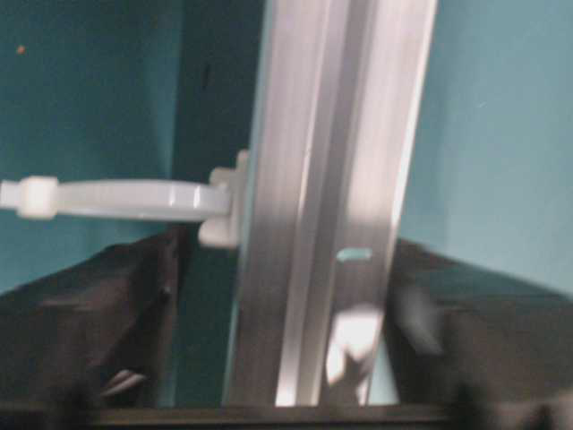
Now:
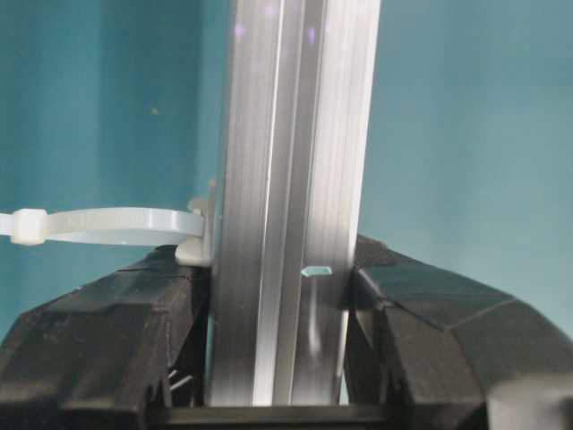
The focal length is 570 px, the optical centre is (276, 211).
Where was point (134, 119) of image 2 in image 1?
out of view
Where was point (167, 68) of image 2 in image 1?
out of view
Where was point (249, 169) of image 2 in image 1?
moved
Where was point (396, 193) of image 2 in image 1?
[472, 223]
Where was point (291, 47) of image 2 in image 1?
moved
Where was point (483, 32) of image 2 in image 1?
out of view
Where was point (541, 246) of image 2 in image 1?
out of view
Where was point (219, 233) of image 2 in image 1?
moved
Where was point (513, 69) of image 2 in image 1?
out of view
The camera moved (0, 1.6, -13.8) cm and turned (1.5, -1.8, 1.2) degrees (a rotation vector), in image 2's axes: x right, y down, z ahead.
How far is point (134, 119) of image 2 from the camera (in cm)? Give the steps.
Same point in image 1: out of view, so can't triangulate
Depth ≈ 29.8 cm
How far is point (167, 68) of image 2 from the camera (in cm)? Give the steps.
Same point in image 1: out of view, so can't triangulate
Depth ≈ 29.3 cm
